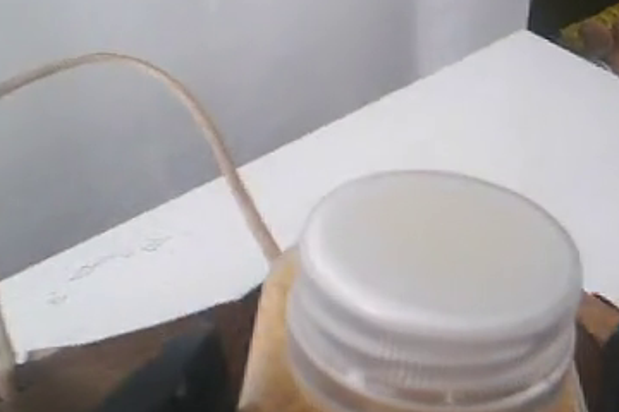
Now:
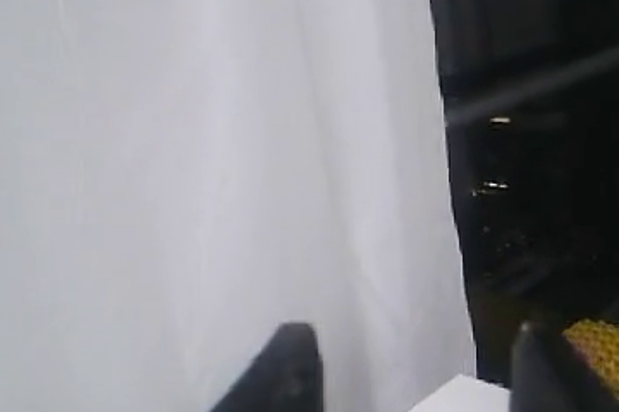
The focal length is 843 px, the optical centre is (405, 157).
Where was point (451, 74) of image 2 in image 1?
out of view
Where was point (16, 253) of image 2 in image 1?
out of view
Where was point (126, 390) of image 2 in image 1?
out of view
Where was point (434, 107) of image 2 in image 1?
out of view
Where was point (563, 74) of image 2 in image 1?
out of view
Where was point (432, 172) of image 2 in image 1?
out of view
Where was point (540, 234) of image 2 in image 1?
out of view
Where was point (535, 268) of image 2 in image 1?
out of view
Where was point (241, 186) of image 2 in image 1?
out of view
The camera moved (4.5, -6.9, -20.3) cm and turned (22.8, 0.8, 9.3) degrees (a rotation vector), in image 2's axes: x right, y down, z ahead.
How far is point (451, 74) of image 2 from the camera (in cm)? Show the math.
In image 1: out of view, so can't triangulate
Depth ≈ 226.0 cm
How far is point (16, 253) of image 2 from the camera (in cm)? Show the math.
In image 1: out of view, so can't triangulate
Depth ≈ 70.5 cm
